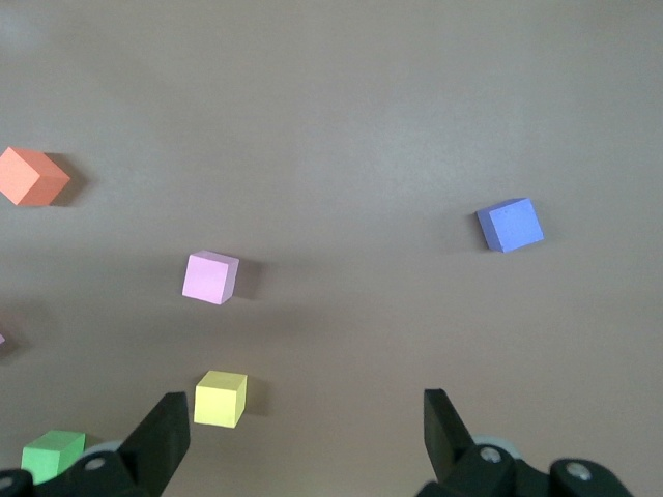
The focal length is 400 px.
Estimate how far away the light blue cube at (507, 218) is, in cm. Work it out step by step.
Real size ≈ 6.7 cm
Edges: (502, 202), (518, 248)
Apparent size = √((518 - 502)² + (248 - 202)²) = 49 px
Depth = focal length · real size / apparent size = 400 · 6.7 / 49 = 54.7 cm
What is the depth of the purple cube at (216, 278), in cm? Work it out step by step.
Real size ≈ 7.0 cm
Edges: (187, 272), (234, 282)
Apparent size = √((234 - 187)² + (282 - 272)²) = 48 px
Depth = focal length · real size / apparent size = 400 · 7.0 / 48 = 58.3 cm
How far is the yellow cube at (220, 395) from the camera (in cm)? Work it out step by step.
Real size ≈ 7.8 cm
Edges: (217, 424), (223, 372)
Apparent size = √((223 - 217)² + (424 - 372)²) = 52 px
Depth = focal length · real size / apparent size = 400 · 7.8 / 52 = 60.0 cm
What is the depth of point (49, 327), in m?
0.67
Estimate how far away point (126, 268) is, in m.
0.65
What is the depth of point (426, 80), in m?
0.59
